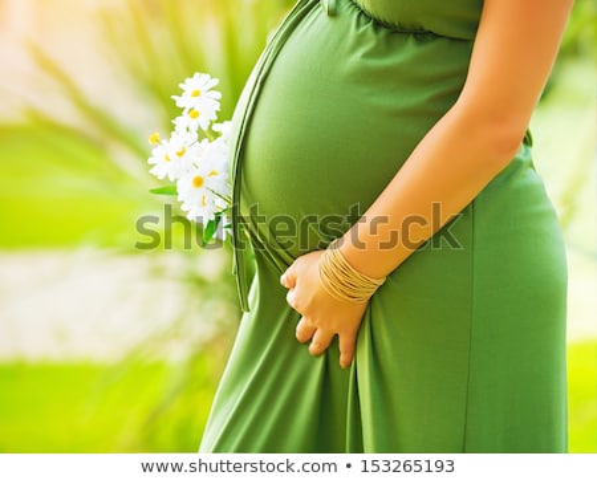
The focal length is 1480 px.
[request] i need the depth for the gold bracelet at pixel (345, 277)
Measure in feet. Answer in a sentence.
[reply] From where the picture was taken, the gold bracelet at pixel (345, 277) is about 5.4 feet away.
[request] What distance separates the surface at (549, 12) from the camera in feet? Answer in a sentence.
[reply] From the lens, the surface at (549, 12) is about 5.1 feet away.
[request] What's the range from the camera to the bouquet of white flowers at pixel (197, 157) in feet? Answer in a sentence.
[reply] The distance from the camera to the bouquet of white flowers at pixel (197, 157) is 6.0 feet.
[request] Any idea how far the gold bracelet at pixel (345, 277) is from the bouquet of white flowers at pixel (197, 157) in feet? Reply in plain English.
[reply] Straight-line distance, the gold bracelet at pixel (345, 277) to the bouquet of white flowers at pixel (197, 157): 0.9 feet.
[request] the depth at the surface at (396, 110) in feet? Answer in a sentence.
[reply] From the look of it, the surface at (396, 110) is 5.4 feet from the camera.
